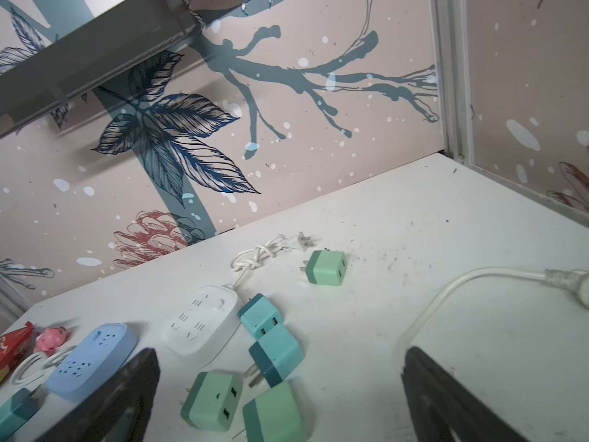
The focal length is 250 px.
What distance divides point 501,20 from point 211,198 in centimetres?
58.2

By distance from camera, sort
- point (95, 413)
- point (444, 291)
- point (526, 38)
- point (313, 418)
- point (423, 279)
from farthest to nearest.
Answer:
point (526, 38) → point (423, 279) → point (444, 291) → point (313, 418) → point (95, 413)

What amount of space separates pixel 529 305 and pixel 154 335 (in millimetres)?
463

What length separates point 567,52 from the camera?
29.0 cm

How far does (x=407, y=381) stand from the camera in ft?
0.311

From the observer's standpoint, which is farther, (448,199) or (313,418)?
(448,199)

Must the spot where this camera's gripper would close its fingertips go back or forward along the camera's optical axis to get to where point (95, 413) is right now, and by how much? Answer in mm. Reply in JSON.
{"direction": "back", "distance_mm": 33}

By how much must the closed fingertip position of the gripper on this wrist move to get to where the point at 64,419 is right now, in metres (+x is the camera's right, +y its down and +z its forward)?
(-0.051, -0.002, -0.035)

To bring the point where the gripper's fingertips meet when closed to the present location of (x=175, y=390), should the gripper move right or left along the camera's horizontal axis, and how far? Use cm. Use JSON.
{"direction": "left", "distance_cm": 13.6}

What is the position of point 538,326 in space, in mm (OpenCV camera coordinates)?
(202, 82, 220)

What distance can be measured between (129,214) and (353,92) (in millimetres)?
587

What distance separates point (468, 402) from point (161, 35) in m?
0.444

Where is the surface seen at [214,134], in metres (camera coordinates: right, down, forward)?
(-0.176, -0.177, 0.532)

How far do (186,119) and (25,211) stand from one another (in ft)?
1.564

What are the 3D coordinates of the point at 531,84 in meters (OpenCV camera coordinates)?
(0.314, -0.170, 0.347)

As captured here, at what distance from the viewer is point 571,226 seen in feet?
0.933

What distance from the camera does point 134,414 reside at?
0.259 feet

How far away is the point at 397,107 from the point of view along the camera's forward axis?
521mm

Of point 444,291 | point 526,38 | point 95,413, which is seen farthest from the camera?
point 526,38

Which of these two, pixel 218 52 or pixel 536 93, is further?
pixel 218 52

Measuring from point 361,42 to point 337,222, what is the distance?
32.0 centimetres

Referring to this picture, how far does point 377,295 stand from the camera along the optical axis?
0.982 feet

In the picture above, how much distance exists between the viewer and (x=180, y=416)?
0.237m

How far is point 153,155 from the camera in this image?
1.783ft

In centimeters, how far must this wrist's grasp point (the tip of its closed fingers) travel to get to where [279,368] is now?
17.4

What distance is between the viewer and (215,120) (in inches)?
20.43

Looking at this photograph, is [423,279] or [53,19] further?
[53,19]
